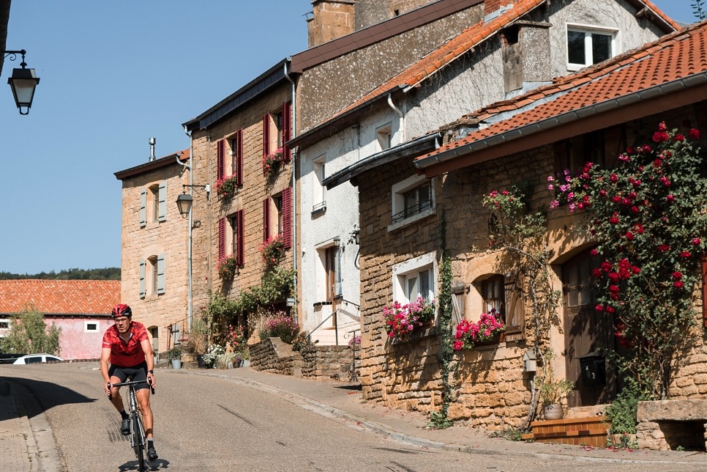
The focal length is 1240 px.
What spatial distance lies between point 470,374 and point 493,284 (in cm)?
138

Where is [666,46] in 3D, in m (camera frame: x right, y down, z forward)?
(4.75, -2.88, 19.13)

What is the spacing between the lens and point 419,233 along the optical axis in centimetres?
1999

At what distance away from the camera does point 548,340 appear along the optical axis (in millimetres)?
17315

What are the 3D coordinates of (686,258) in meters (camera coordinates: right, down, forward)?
(4.02, 0.27, 15.22)

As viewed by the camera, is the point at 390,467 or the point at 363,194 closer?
the point at 390,467

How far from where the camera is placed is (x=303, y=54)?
3246 centimetres

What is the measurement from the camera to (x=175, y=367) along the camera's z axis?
34556 millimetres

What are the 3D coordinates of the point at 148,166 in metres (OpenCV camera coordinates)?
(-7.22, -2.47, 43.34)

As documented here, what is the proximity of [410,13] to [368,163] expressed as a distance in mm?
11877

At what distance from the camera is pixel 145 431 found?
1251 centimetres

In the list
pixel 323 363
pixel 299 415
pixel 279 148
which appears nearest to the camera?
pixel 299 415

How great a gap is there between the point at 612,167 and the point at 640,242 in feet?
3.98

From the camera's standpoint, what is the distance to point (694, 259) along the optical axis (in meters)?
15.3

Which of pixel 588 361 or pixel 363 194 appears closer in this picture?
pixel 588 361

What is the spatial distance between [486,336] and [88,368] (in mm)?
19045

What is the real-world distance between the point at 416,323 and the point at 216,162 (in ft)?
67.6

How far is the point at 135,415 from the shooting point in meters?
12.4

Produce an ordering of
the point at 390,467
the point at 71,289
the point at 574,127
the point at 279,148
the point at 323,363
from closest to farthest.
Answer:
the point at 390,467 < the point at 574,127 < the point at 323,363 < the point at 279,148 < the point at 71,289

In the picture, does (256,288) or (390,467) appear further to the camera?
(256,288)

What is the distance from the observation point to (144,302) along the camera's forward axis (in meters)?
43.4

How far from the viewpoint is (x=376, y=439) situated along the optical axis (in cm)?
1692

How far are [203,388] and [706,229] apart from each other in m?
11.5
